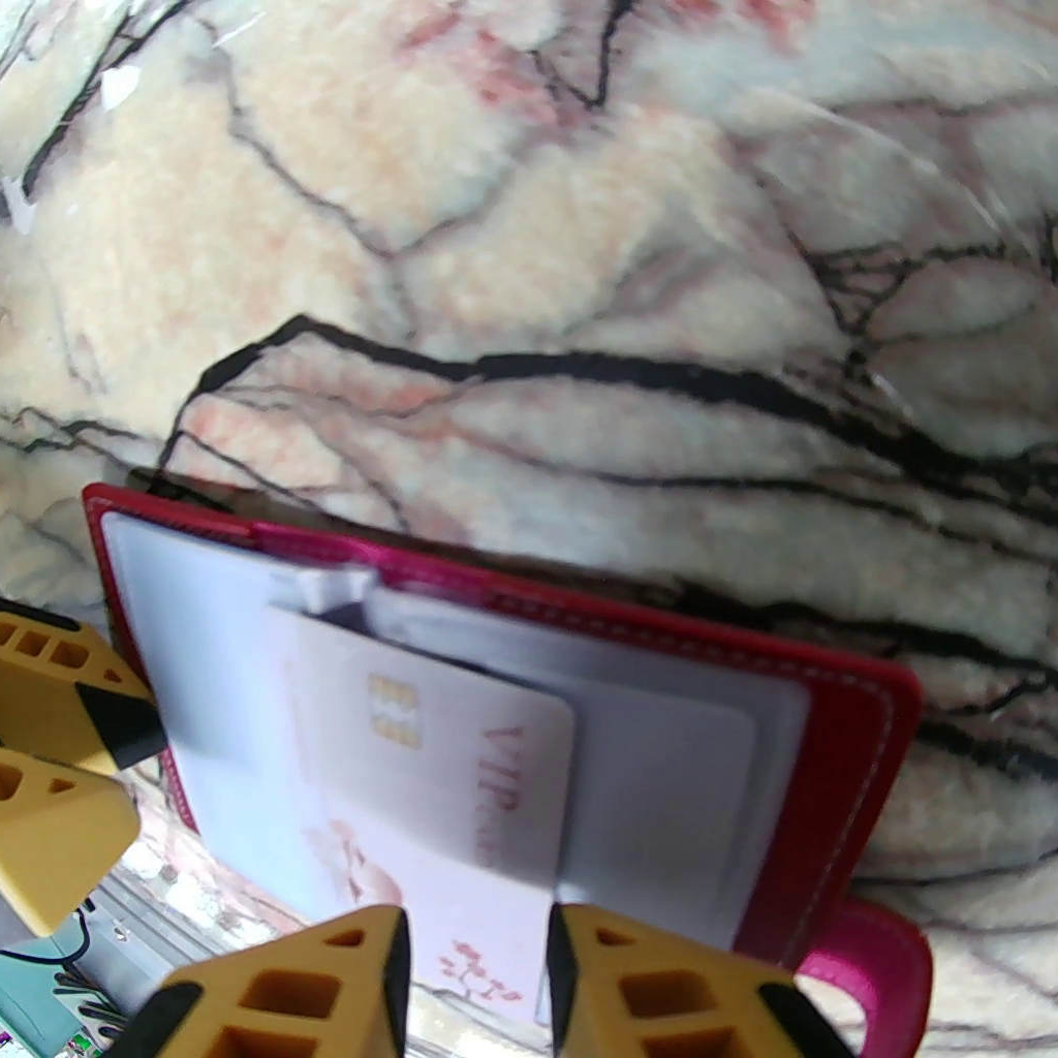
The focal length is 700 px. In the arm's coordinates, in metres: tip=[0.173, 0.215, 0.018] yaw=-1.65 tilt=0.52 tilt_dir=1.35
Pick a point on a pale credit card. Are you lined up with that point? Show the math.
Pale credit card: pixel (432, 769)
Spot straight below the gripper: (527, 843)
Error right in the image ≈ -0.017 m
Error up in the image ≈ 0.009 m
Image right, in the arm's axes = (cos(yaw), sin(yaw)) = (cos(-1.65), sin(-1.65)) = (-0.079, -0.997)
Image up, in the arm's axes = (-sin(yaw), cos(yaw)) = (0.997, -0.079)
Move = error right × image right + error up × image up = -0.017 × (-0.079, -0.997) + 0.009 × (0.997, -0.079) = (0.010, 0.016) m
Target = tip + move = (0.173, 0.215) + (0.010, 0.016) = (0.183, 0.231) m
Length of the move = √(0.010² + 0.016²) = 0.019 m
Lined up (within 0.02 m)? 0.019 < 0.02, so yes
